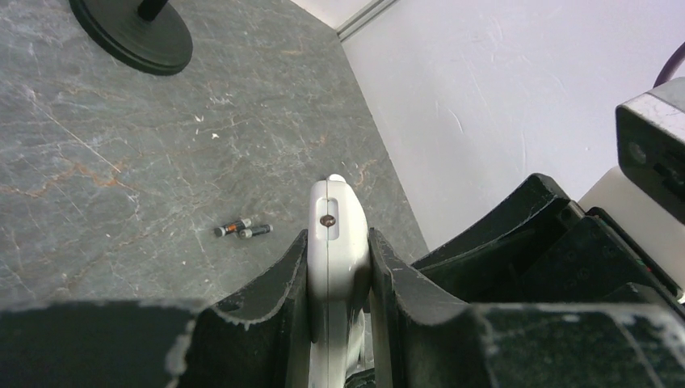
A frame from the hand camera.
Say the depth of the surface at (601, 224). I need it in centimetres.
It's roughly 15.1 centimetres from the lens.
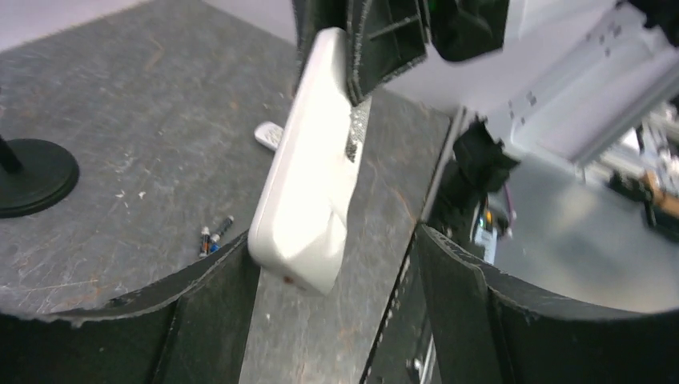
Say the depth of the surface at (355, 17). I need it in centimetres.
It's roughly 16.2 centimetres from the lens.
